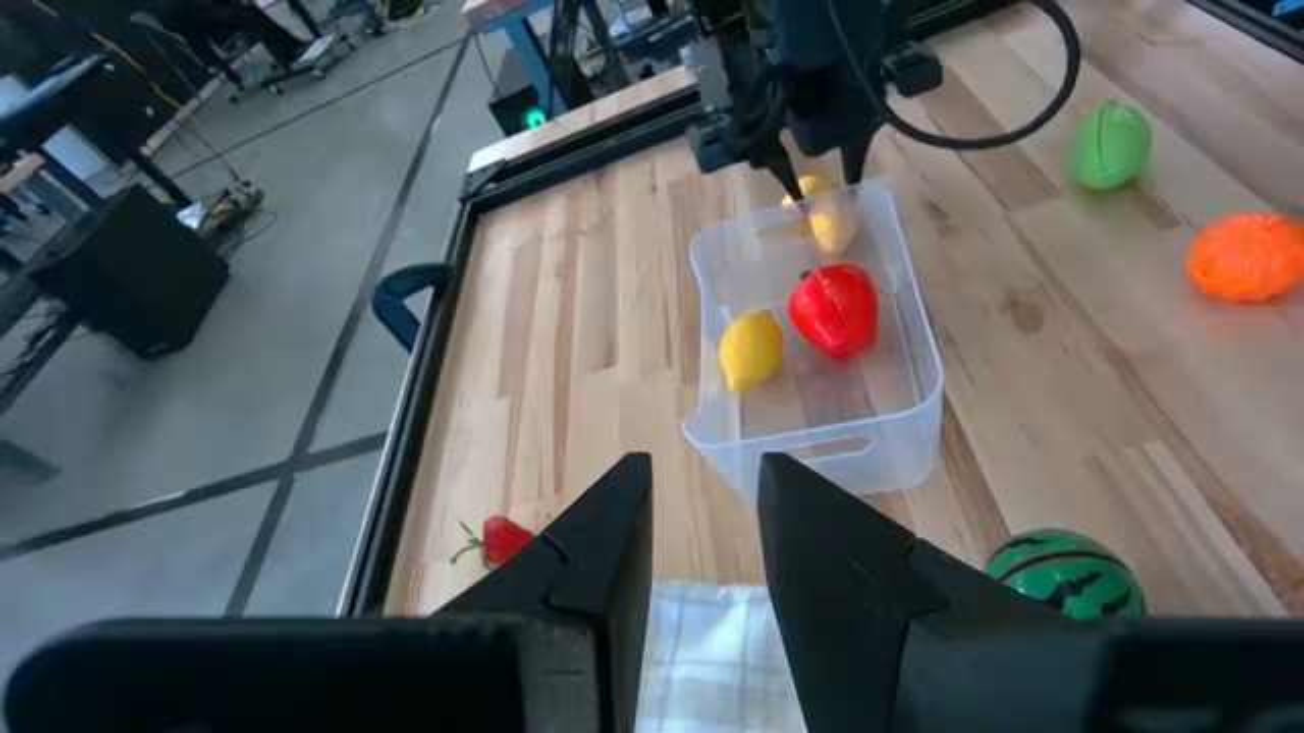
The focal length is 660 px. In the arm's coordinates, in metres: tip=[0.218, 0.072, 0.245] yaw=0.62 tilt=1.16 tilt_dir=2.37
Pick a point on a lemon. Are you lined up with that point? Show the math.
Lemon: at (752, 351)
Spot straight below the gripper: below the picture
Gap right in the picture ≈ -0.038 m
Gap up in the picture ≈ 0.276 m
Picture right, in the arm's axes = (cos(yaw), sin(yaw)) = (cos(0.62), sin(0.62)) = (0.814, 0.581)
Picture up, in the arm's axes = (-sin(yaw), cos(yaw)) = (-0.581, 0.814)
Move = gap right · picture right + gap up · picture up = -0.038 · (0.814, 0.581) + 0.276 · (-0.581, 0.814) = (-0.191, 0.203) m
Target = tip + move = (0.218, 0.072) + (-0.191, 0.203) = (0.027, 0.275) m
Length of the move = √((-0.191)² + 0.203²) = 0.279 m
Lined up (within 0.02 m)? 0.279 ≥ 0.02, so no
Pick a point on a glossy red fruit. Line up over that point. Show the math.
Glossy red fruit: at (834, 308)
Spot straight below the gripper: below the picture
Gap right in the picture ≈ 0.024 m
Gap up in the picture ≈ 0.278 m
Picture right, in the arm's axes = (cos(yaw), sin(yaw)) = (cos(0.62), sin(0.62)) = (0.814, 0.581)
Picture up, in the arm's axes = (-sin(yaw), cos(yaw)) = (-0.581, 0.814)
Move = gap right · picture right + gap up · picture up = 0.024 · (0.814, 0.581) + 0.278 · (-0.581, 0.814) = (-0.142, 0.240) m
Target = tip + move = (0.218, 0.072) + (-0.142, 0.240) = (0.076, 0.312) m
Length of the move = √((-0.142)² + 0.240²) = 0.279 m
Lined up before the move (within 0.02 m)? 0.279 ≥ 0.02, so no
